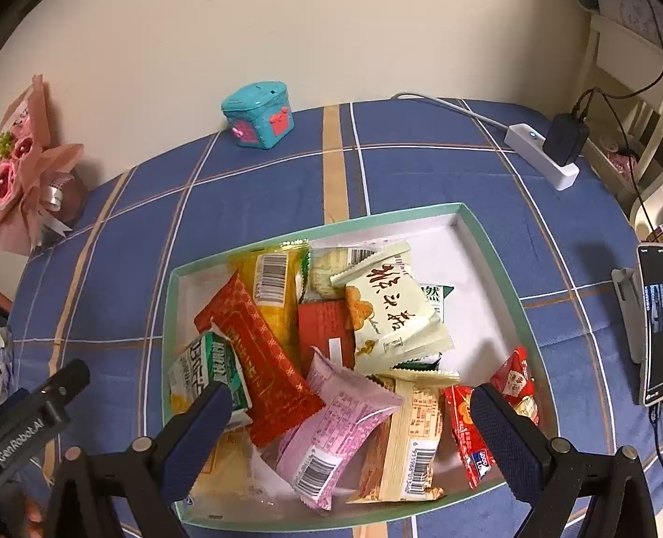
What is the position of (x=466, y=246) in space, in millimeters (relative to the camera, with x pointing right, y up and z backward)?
(126, 24, -248)

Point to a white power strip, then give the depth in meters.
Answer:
(540,164), 0.292 meters

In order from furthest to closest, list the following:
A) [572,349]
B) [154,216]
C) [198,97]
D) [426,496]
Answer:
[198,97] → [154,216] → [572,349] → [426,496]

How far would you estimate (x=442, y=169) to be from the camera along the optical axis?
1.021ft

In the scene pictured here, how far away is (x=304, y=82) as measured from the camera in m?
0.402

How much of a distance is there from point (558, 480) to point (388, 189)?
29.7 centimetres

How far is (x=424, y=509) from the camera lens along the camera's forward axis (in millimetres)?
123

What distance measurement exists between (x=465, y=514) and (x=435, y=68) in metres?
0.581

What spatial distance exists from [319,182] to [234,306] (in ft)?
0.620

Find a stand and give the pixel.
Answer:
(629, 315)

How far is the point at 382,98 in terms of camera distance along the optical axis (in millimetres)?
430

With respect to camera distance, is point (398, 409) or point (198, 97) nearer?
point (398, 409)

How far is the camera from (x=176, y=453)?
0.194 ft

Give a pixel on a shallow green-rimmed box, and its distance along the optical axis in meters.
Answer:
[482,246], 0.227 meters

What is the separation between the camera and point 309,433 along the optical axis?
14.6 cm

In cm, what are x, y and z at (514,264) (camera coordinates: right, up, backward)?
(17.4, 0.8, -23.4)

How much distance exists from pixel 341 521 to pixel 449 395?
0.362 feet

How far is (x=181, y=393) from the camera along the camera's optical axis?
0.152 metres

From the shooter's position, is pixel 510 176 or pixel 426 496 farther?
pixel 510 176

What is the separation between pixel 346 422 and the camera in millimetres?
142
